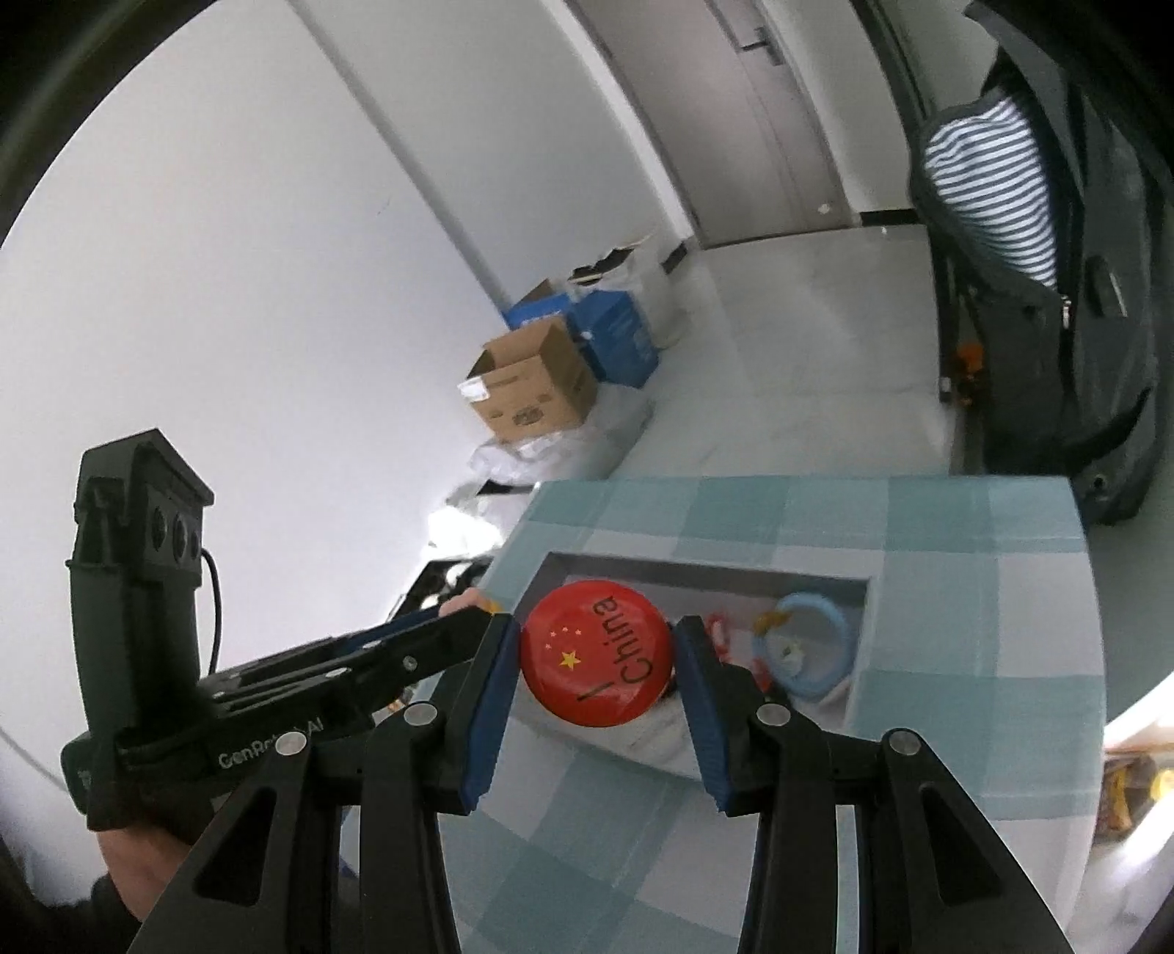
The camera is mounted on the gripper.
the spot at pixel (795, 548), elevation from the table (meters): 0.000
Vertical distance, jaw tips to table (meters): 0.125
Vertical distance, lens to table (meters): 0.228
